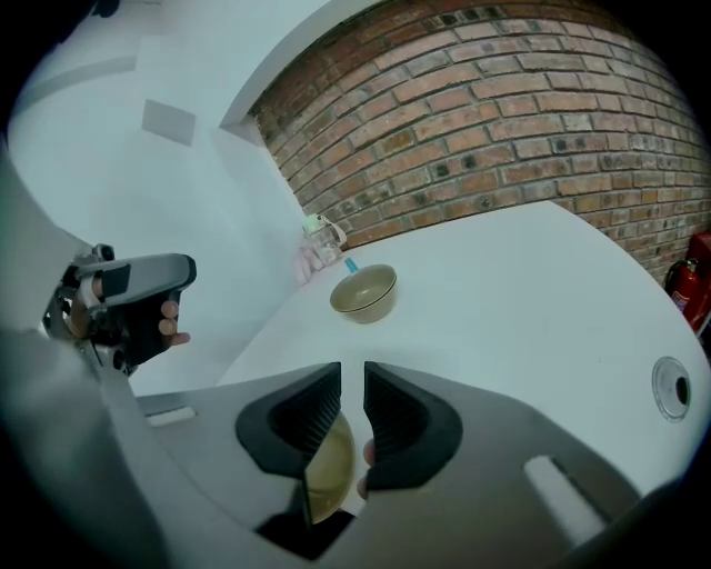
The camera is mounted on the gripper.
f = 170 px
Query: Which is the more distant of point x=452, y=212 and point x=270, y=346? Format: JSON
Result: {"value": "point x=452, y=212"}
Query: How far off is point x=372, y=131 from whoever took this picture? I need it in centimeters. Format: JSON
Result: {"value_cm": 38.2}
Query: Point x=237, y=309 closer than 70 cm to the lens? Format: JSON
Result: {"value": true}
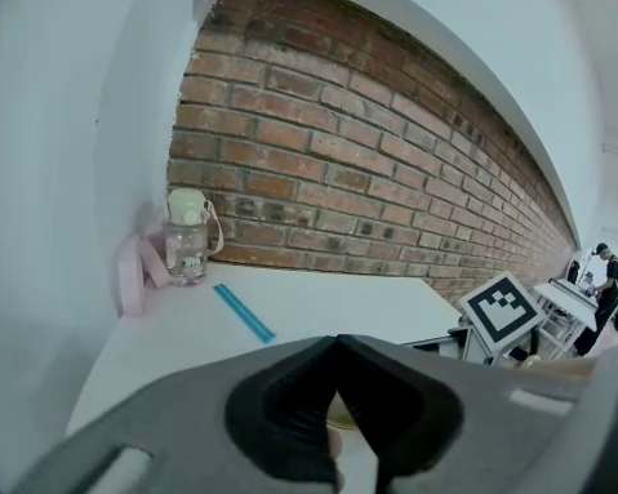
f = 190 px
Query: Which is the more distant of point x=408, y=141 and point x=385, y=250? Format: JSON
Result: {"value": "point x=385, y=250"}
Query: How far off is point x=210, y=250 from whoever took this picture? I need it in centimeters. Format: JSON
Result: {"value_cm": 42.2}
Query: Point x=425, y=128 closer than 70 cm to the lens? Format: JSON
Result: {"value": true}
